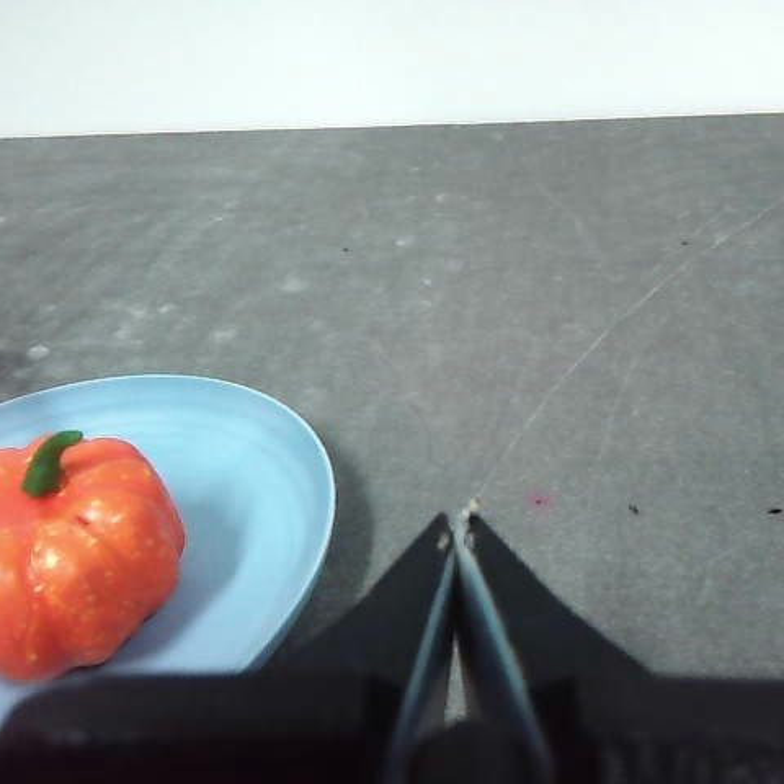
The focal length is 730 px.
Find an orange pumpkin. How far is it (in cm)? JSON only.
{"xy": [54, 543], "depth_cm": 21.6}
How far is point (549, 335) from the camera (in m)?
0.396
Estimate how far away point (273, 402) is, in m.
0.317
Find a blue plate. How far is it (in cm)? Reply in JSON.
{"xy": [242, 466], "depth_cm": 31.5}
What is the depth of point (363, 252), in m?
0.496
